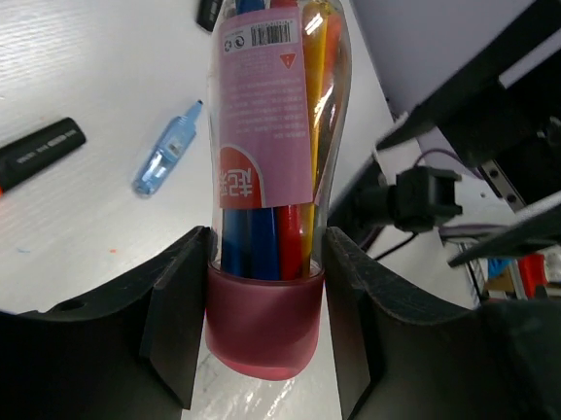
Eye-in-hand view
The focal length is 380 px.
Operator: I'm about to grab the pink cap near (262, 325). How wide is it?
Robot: Roughly 3.8 centimetres
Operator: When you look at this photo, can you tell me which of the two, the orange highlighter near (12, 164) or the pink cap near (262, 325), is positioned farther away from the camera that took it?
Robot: The orange highlighter
